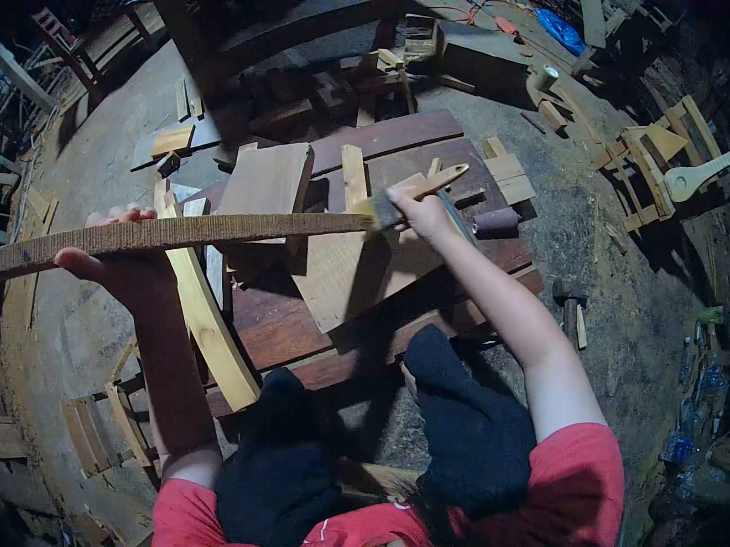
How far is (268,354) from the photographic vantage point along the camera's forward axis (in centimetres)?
51.0

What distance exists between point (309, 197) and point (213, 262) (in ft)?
0.79

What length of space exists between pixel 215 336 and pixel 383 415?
0.41 meters

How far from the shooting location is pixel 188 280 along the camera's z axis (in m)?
0.46

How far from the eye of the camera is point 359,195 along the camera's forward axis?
0.54m

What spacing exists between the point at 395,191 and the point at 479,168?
0.34 metres

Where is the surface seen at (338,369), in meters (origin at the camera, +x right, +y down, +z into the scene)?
(-0.051, 0.183, 0.512)

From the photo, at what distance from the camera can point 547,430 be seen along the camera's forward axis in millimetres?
175

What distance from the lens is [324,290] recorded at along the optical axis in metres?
0.48

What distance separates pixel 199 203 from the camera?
0.56 meters

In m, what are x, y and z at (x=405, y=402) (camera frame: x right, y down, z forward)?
(0.093, 0.296, 0.591)

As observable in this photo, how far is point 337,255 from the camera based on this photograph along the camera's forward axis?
0.49m

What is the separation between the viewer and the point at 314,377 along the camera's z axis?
504 mm

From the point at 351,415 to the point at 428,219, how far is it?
1.534 feet

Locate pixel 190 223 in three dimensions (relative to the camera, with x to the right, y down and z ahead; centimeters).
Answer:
(-13.9, -4.1, 18.9)

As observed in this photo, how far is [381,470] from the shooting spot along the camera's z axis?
49.8 cm
